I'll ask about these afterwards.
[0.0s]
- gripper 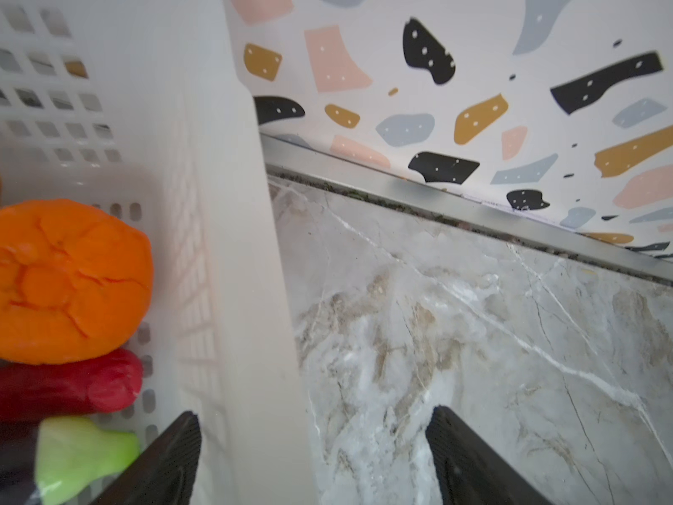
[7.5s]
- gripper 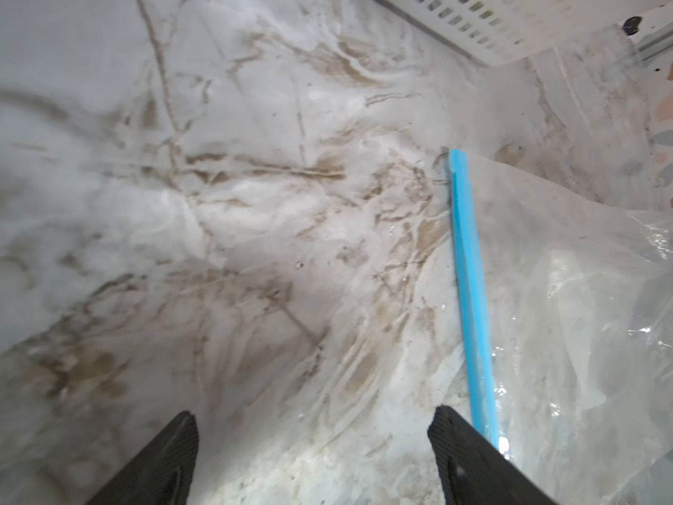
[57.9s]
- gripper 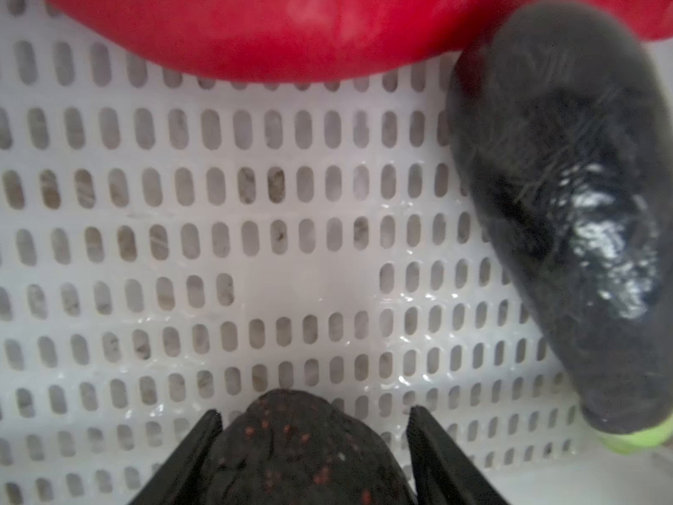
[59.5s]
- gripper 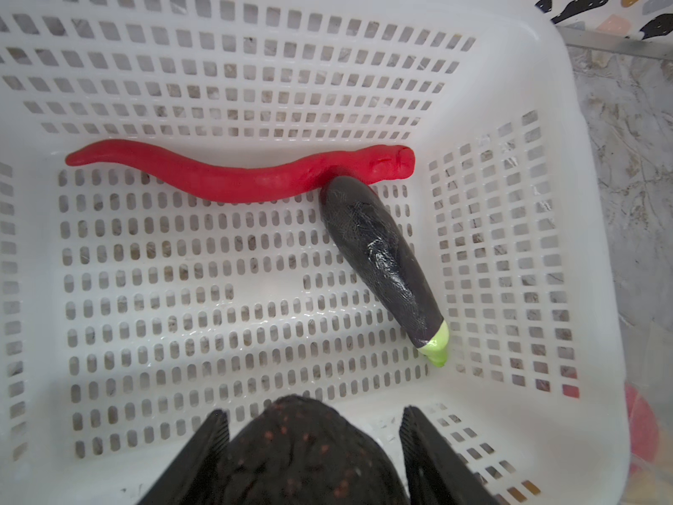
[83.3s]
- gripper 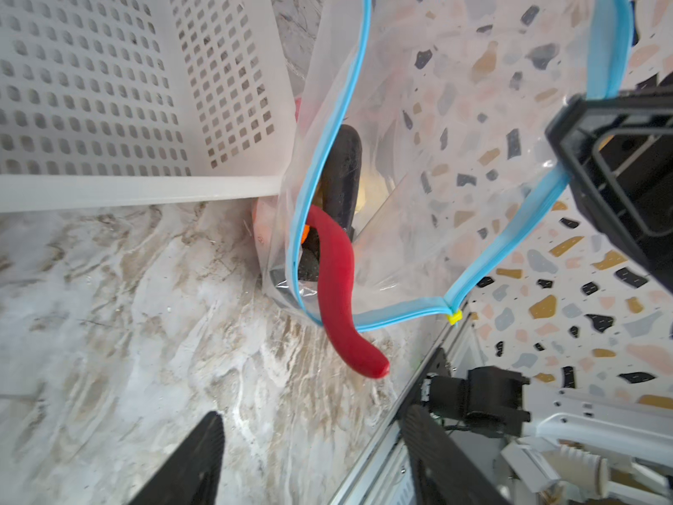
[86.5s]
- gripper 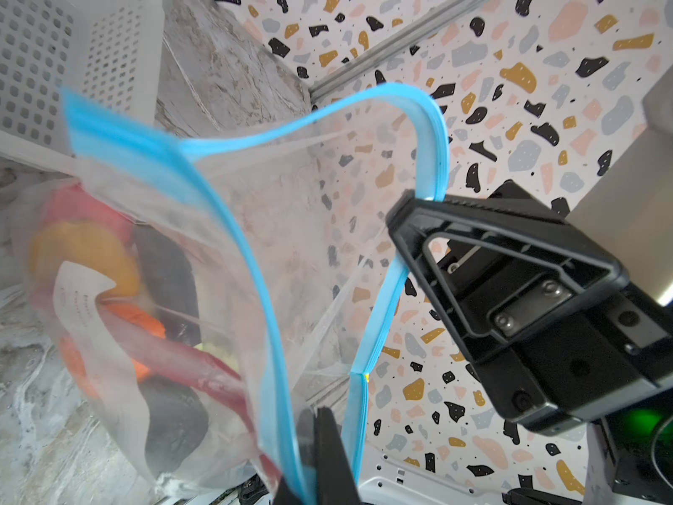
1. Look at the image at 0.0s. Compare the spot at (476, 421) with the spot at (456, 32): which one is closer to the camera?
the spot at (456, 32)
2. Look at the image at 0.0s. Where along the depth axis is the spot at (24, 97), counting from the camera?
110 mm
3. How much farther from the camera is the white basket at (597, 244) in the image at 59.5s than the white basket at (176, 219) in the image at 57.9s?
87 mm
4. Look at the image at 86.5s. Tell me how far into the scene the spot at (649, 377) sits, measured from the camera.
110 mm
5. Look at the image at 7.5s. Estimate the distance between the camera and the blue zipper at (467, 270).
191 mm
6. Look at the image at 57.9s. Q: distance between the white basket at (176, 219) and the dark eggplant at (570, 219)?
106 mm
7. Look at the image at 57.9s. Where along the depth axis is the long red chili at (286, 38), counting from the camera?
72 mm
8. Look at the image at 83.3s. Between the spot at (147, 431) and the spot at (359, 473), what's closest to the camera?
the spot at (147, 431)
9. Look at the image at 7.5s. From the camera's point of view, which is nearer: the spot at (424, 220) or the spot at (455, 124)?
the spot at (424, 220)
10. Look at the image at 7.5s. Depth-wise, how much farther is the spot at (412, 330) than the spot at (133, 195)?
68 mm
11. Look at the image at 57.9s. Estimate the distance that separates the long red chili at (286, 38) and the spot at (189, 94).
32 mm
